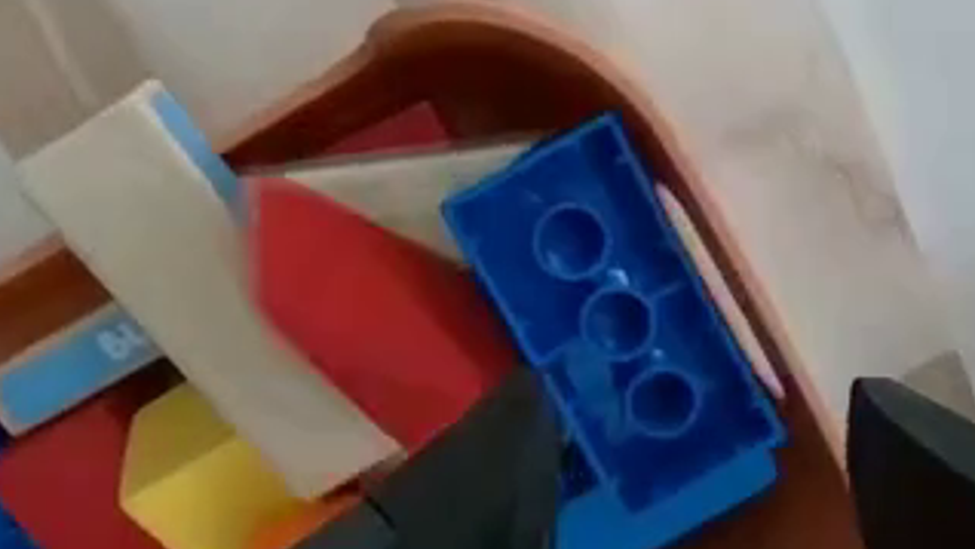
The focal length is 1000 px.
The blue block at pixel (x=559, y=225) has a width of 3.0 cm.
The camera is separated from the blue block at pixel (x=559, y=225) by 16.1 cm.
